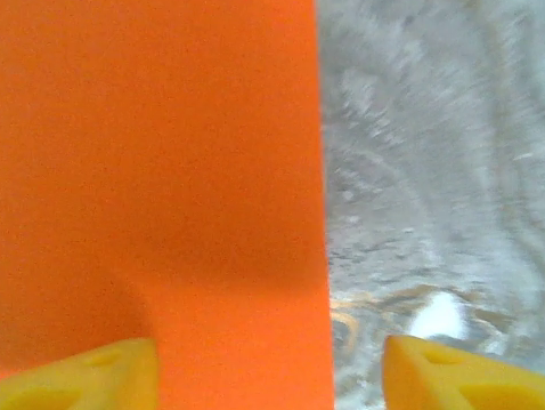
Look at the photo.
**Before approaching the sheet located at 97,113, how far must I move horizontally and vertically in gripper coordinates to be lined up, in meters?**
0.034 meters to the left, 0.048 meters up

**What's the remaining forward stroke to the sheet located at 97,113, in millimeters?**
17 millimeters

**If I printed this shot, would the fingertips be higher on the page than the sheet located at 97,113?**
no

